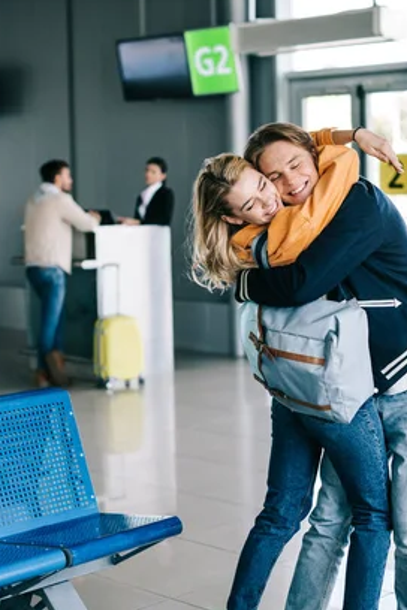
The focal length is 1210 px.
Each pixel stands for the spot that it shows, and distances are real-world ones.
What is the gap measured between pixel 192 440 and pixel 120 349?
1.96 metres

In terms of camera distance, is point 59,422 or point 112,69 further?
point 112,69

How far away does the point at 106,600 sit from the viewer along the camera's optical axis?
14.1 feet

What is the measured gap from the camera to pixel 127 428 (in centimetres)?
747

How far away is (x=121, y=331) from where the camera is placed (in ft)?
29.2

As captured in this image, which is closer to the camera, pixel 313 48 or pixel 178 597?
pixel 178 597

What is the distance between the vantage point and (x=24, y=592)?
366 centimetres

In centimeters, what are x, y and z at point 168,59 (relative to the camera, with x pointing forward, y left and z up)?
(1076, 31, 219)

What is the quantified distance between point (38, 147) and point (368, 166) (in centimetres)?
448

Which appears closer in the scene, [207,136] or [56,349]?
[56,349]

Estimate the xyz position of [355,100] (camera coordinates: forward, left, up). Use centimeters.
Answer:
(1012, -128, 172)

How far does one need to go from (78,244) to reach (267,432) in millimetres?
2872

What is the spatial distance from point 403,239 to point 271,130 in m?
0.43

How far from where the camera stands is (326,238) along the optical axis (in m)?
2.94

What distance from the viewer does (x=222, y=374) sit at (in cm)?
966

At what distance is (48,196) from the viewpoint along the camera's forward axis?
9107 mm

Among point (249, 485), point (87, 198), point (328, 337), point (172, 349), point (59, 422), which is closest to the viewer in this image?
point (328, 337)

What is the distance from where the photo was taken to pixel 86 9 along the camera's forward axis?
1223cm

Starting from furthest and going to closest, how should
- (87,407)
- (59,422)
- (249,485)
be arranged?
(87,407) > (249,485) > (59,422)

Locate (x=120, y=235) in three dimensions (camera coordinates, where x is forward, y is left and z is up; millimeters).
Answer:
(9335, 641, 537)

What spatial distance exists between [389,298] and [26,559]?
126 centimetres

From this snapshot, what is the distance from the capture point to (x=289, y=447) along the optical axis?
10.7 ft

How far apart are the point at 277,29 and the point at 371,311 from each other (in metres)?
6.65
